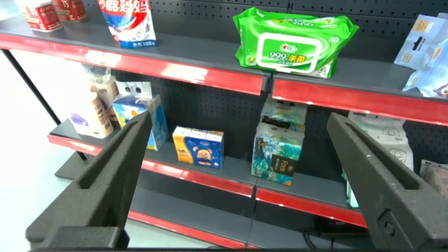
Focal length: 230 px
How wide does the green packet measure? In cm, please.
10.8 cm
Along the viewing direction, how far away is the green packet? In cm, please.
42.2 cm
Roughly how long would you say the green packet is? In cm, please.
18.9 cm
